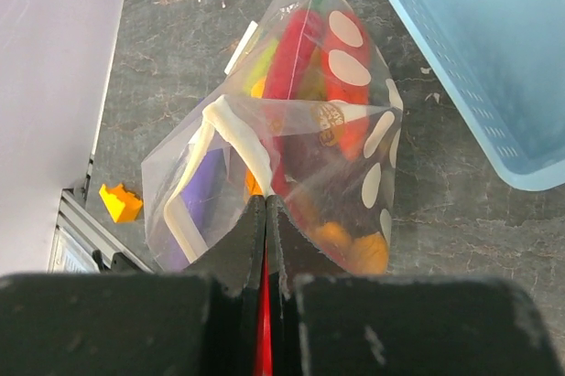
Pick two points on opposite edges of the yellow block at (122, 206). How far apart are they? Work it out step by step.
Actual span ≈ 7.0 cm
Edge pixels: (100, 188), (135, 217)
Apparent span = √((135 - 100)² + (217 - 188)²) = 45 px
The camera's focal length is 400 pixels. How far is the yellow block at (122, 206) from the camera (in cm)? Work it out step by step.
Depth = focal length × actual span / apparent span = 400 × 7.0 / 45 = 62.2 cm
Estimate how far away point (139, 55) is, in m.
0.59
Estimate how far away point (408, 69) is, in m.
0.34
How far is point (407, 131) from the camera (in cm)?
34.4
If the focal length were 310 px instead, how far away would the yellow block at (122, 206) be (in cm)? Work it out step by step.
Depth = focal length × actual span / apparent span = 310 × 7.0 / 45 = 48.2 cm
